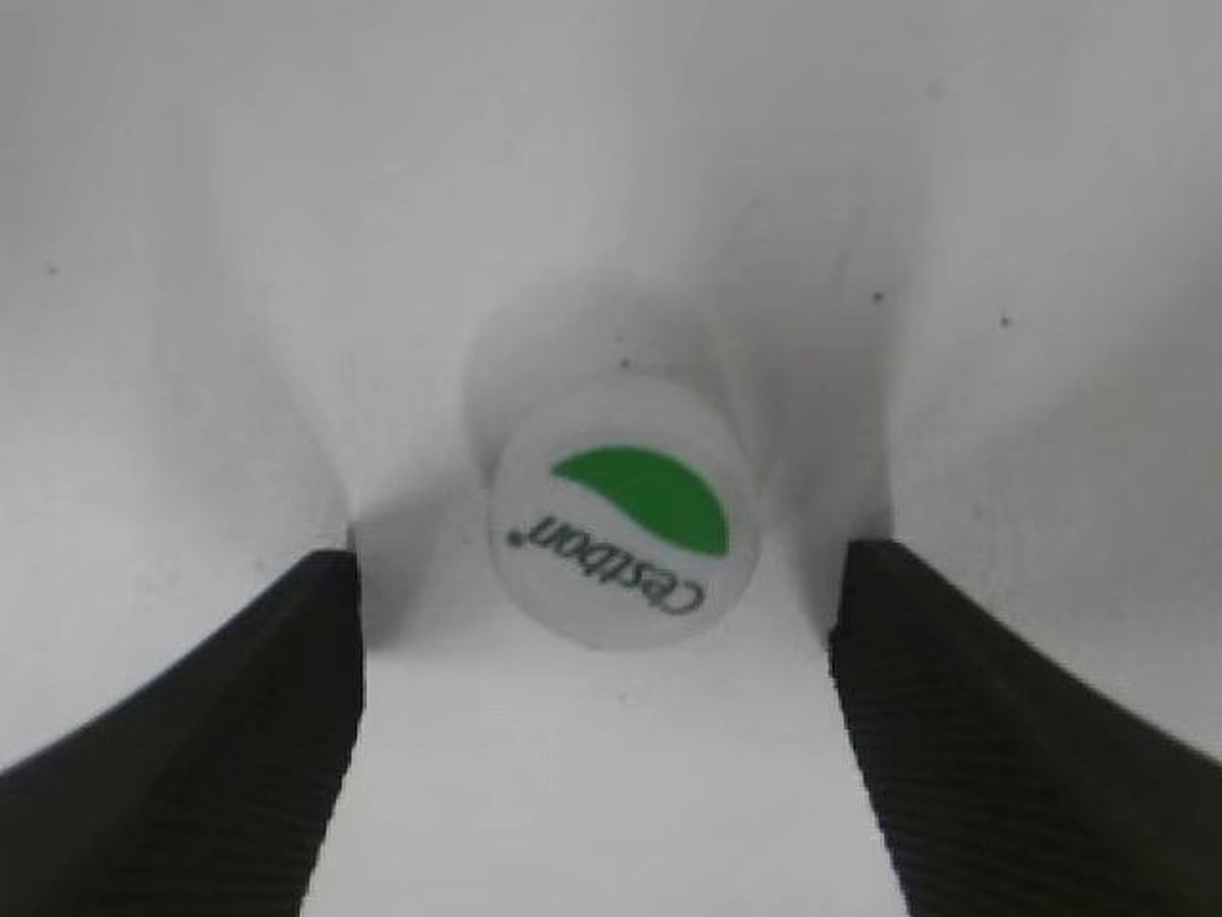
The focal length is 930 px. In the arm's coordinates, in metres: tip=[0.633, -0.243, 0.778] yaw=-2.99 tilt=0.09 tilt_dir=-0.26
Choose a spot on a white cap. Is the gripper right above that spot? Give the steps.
White cap: pixel (623, 511)
Spot straight below the gripper: (607, 620)
Error right in the image ≈ 0.002 m
Error up in the image ≈ 0.028 m
Image right, in the arm's axes = (cos(yaw), sin(yaw)) = (cos(-2.99), sin(-2.99)) = (-0.989, -0.151)
Image up, in the arm's axes = (-sin(yaw), cos(yaw)) = (0.151, -0.989)
Move = error right × image right + error up × image up = 0.002 × (-0.989, -0.151) + 0.028 × (0.151, -0.989) = (0.002, -0.028) m
New position = tip + move = (0.633, -0.243) + (0.002, -0.028) = (0.635, -0.271) m
Distance to move = √(0.002² + (-0.028)²) = 0.028 m
Lined up (within 0.02 m)? 0.028 ≥ 0.02, so no
